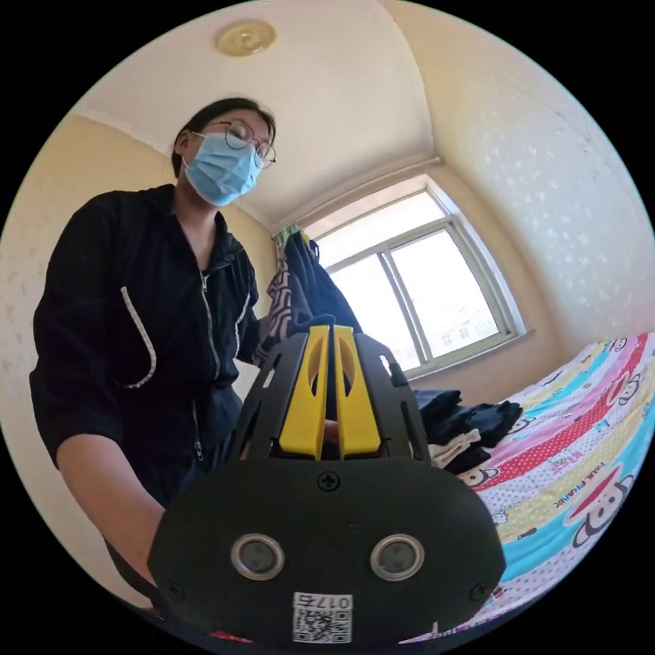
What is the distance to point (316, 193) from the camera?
1.955 metres

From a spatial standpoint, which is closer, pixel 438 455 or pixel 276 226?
pixel 438 455

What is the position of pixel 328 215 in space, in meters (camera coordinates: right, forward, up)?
(0.006, 1.956, 1.358)

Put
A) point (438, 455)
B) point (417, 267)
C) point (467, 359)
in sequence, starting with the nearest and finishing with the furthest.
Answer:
point (438, 455), point (467, 359), point (417, 267)

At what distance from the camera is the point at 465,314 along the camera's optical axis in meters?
1.470

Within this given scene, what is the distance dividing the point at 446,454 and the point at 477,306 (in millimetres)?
1520

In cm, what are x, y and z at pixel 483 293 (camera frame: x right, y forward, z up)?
(143.1, 138.6, 37.6)

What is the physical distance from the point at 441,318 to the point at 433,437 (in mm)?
1314

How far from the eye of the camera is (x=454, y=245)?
155.9 cm

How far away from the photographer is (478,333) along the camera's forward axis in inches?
54.93

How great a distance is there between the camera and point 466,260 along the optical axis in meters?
1.477

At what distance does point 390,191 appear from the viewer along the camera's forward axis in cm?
174.6

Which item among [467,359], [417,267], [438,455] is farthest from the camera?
[417,267]

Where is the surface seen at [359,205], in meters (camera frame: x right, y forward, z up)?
(0.359, 1.882, 1.477)

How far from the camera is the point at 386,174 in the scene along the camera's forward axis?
165.1 centimetres

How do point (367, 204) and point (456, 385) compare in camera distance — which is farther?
point (367, 204)

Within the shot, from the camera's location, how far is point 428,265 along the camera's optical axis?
1664mm

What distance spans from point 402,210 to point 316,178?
3.495ft

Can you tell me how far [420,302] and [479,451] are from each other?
1447 mm

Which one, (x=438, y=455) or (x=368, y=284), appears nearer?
(x=438, y=455)

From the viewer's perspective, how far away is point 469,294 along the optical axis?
1.463 m

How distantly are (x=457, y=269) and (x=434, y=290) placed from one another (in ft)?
1.062

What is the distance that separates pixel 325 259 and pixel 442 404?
1981mm
